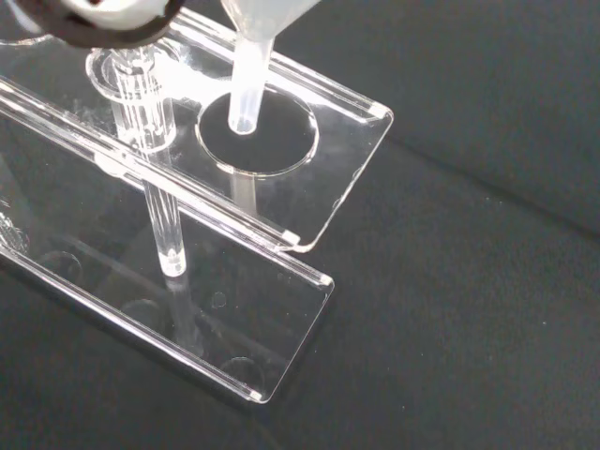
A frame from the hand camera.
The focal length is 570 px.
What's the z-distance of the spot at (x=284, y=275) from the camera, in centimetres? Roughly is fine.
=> 39 cm
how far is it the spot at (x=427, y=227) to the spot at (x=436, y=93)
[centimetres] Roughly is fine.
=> 14 cm
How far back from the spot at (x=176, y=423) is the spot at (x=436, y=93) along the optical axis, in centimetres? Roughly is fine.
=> 16 cm
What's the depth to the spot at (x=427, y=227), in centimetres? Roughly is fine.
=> 43 cm
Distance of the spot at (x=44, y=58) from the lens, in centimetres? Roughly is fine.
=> 22 cm
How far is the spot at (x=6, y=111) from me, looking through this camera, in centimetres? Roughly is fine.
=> 43 cm
